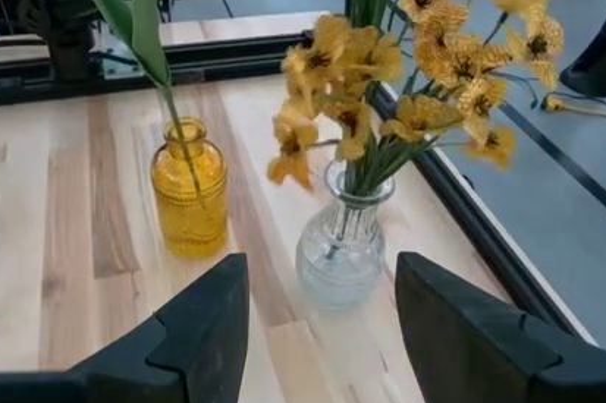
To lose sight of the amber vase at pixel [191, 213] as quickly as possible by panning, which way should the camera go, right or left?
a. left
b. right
b
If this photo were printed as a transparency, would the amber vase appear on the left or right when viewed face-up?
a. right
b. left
b
